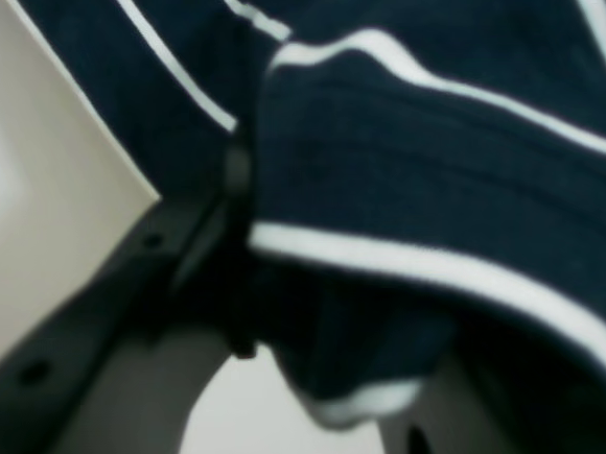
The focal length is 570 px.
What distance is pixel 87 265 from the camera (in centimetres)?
17.9

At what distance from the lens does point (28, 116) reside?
0.573ft

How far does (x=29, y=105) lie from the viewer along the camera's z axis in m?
0.174

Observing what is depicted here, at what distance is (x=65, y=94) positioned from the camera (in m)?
0.171

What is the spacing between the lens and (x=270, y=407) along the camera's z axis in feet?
0.580

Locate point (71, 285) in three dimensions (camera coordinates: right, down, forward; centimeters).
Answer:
(-7.4, 1.8, 18.1)

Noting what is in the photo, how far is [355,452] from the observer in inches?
6.88

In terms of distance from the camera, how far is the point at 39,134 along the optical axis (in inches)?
6.88

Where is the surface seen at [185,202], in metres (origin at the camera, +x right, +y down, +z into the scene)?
(-0.020, -0.004, 0.095)

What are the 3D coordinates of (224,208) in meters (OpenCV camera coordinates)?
(-0.013, -0.003, 0.091)

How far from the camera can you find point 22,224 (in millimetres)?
180

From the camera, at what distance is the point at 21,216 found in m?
0.180
